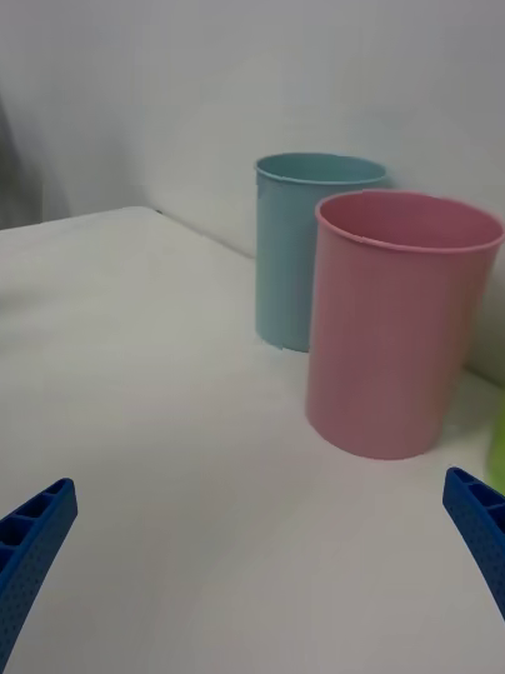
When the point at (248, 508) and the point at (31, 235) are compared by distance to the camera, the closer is the point at (248, 508).
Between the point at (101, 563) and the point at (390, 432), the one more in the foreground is the point at (101, 563).
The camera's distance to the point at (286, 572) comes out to thirty-eight centimetres.
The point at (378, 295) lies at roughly forty centimetres from the camera.
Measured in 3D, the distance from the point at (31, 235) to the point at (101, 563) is eighty-one centimetres.
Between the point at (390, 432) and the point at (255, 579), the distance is nineteen centimetres.
